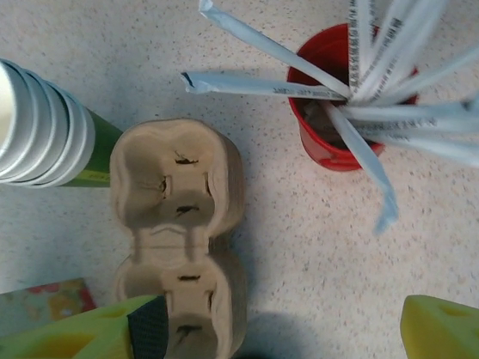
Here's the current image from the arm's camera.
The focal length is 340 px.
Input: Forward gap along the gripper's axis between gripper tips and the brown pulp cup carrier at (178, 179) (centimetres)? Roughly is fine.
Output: 22
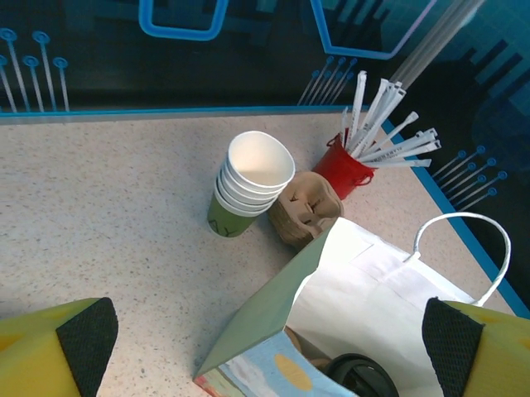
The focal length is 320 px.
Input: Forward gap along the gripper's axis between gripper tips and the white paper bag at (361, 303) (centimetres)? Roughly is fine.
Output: 18
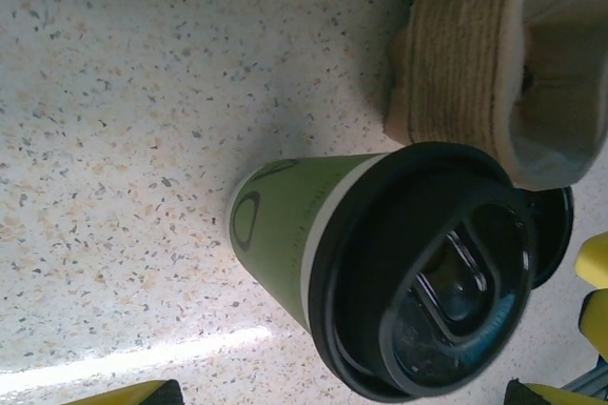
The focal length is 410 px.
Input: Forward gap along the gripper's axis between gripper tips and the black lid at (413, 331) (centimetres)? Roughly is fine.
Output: 3
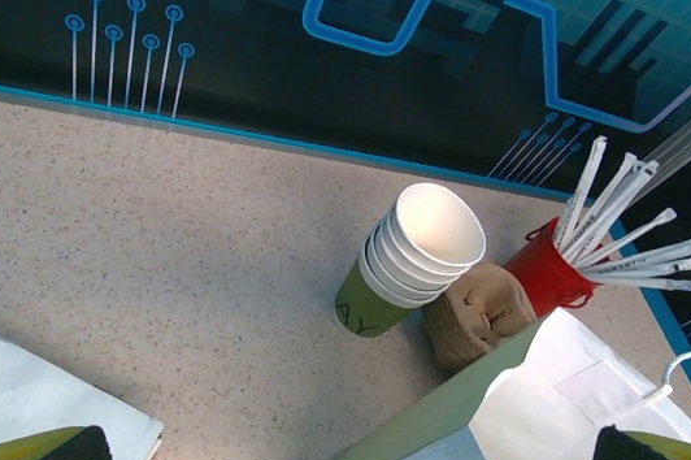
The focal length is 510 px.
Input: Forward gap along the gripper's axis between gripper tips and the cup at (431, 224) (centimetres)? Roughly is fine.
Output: 37
